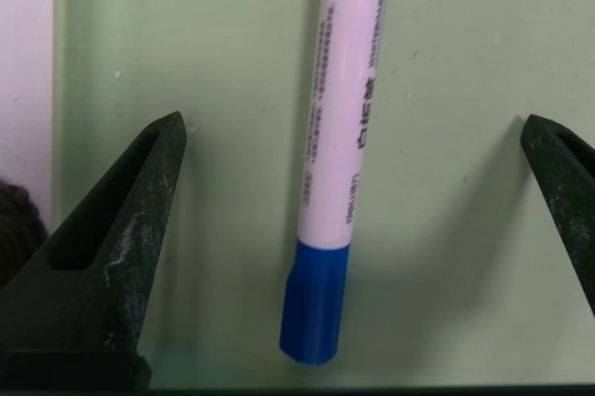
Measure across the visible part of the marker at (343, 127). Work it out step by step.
True span ≈ 1.5 cm
Edges: (310, 123), (367, 130)
Apparent span = √((367 − 310)² + (130 − 123)²) = 57 px
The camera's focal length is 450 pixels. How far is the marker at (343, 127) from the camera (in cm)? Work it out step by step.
Depth = focal length × true span / apparent span = 450 × 1.5 / 57 = 11.8 cm
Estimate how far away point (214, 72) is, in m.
0.127
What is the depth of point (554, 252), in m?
0.134
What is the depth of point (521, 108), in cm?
12.4
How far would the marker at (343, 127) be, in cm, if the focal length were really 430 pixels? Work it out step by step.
Depth = focal length × true span / apparent span = 430 × 1.5 / 57 = 11.3 cm
